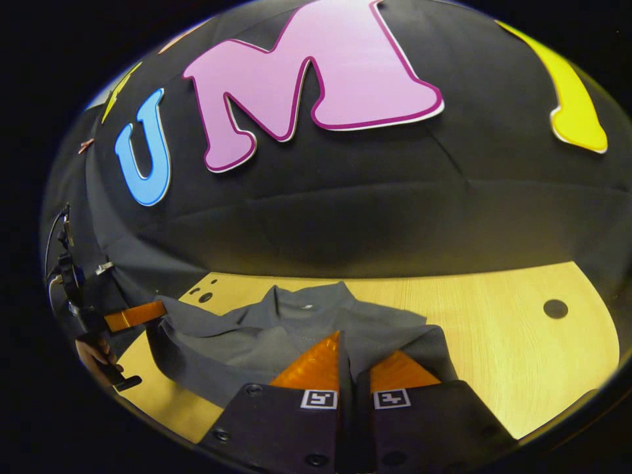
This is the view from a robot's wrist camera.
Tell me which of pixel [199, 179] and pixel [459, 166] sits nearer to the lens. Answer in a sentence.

Pixel [459, 166] is the nearer one.

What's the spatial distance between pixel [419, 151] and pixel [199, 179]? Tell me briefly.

roughly 377 mm

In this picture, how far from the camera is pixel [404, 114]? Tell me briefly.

Approximately 182 mm.

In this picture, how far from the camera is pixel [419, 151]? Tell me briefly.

213 mm.

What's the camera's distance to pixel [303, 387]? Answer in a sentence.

That's 73 mm.

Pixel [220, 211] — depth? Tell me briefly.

Roughly 399 mm from the viewpoint.

